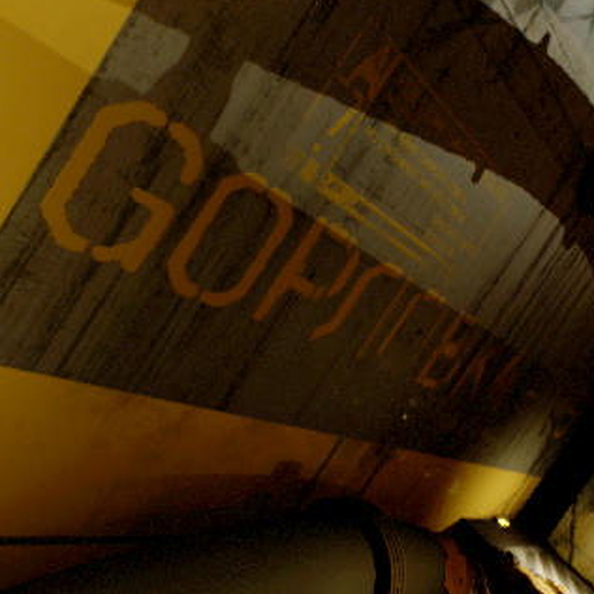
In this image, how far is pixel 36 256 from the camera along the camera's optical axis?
2969 mm

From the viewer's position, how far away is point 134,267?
3253 mm

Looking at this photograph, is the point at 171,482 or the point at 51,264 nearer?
the point at 51,264

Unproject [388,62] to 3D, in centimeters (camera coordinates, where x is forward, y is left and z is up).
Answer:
(348, -55, 136)

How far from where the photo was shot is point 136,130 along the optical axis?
2927 millimetres

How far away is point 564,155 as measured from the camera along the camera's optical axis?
16.1 feet

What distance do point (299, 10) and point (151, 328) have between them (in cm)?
184

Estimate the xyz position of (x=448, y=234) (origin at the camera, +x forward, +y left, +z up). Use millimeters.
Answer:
(4526, -1188, 485)

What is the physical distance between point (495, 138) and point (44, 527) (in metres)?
3.89

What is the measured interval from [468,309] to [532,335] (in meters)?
1.41

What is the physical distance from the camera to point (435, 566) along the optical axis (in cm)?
462

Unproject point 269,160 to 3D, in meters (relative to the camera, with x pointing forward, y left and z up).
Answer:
(3.38, 0.12, 0.74)

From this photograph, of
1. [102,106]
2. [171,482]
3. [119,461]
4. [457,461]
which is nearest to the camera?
[102,106]

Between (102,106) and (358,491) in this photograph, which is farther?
(358,491)

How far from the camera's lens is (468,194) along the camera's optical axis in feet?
14.6

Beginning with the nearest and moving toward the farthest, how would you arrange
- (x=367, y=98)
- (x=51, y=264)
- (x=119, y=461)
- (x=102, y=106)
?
(x=102, y=106) → (x=51, y=264) → (x=367, y=98) → (x=119, y=461)

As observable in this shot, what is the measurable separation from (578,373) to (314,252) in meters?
5.13

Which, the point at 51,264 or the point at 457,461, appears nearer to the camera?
the point at 51,264

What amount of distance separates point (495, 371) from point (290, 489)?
2499 millimetres

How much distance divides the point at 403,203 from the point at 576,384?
4872 mm

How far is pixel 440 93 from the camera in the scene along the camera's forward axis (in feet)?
12.5

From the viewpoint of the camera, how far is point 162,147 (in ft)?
9.94

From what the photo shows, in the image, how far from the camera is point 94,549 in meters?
4.06
